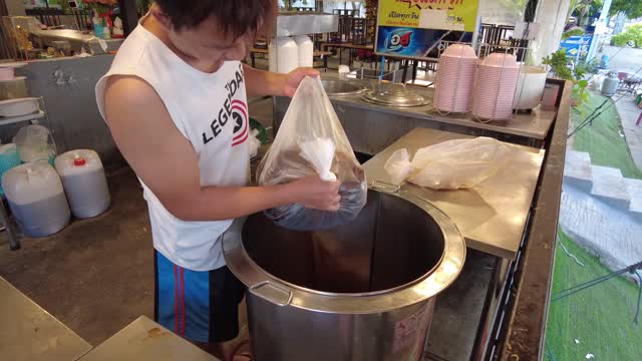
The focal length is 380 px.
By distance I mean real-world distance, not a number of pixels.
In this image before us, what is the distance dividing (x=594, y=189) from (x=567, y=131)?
345cm

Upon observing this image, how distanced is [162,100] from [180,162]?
12 cm

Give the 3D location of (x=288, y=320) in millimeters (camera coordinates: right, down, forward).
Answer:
(-61, 262, 711)

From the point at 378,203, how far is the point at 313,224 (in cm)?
26

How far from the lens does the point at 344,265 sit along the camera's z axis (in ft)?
3.88

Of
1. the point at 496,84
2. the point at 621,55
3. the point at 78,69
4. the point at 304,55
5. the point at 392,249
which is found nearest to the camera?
the point at 392,249

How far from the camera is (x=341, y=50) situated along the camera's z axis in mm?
9258

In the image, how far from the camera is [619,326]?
356 cm

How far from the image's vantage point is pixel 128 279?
7.40ft

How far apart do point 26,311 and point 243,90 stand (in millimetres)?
691

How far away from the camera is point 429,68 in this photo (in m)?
6.45

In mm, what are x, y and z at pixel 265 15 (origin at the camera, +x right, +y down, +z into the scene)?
(-94, -277, 639)

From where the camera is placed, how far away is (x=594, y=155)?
16.4 feet

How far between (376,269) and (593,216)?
4380 mm

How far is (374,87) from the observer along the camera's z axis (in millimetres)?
2668

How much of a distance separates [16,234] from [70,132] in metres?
1.05

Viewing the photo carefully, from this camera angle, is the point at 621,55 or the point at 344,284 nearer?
the point at 344,284

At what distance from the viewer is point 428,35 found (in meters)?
3.11

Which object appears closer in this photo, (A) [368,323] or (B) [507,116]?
(A) [368,323]

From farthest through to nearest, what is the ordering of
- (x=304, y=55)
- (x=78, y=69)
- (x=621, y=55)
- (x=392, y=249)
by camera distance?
(x=621, y=55), (x=78, y=69), (x=304, y=55), (x=392, y=249)

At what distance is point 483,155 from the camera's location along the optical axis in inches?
51.0

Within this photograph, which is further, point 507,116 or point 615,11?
point 615,11

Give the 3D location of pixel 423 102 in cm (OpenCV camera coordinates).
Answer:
(62, -47, 231)
